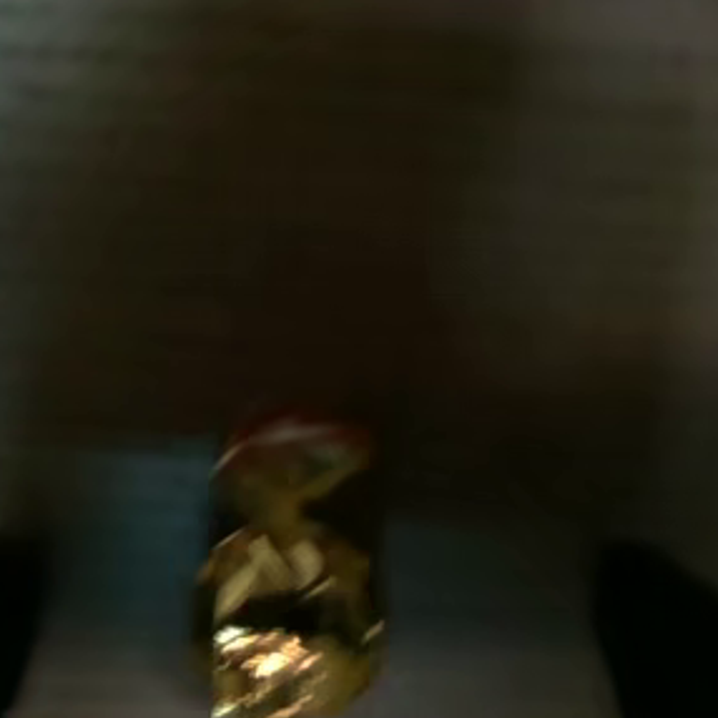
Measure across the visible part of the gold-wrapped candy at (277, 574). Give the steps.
Real span ≈ 1.8 cm
Edge pixels: (198, 581), (371, 566)
Span in pixels = √((371 - 198)² + (581 - 566)²) = 174 px
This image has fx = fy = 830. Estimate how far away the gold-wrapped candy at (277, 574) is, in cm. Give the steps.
Depth = focal length · real span / span in pixels = 830 · 1.8 / 174 = 8.6 cm
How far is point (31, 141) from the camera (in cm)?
8.5
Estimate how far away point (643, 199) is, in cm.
8.9
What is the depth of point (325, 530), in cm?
8.7
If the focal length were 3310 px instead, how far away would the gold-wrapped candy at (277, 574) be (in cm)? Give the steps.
Depth = focal length · real span / span in pixels = 3310 · 1.8 / 174 = 34.2 cm
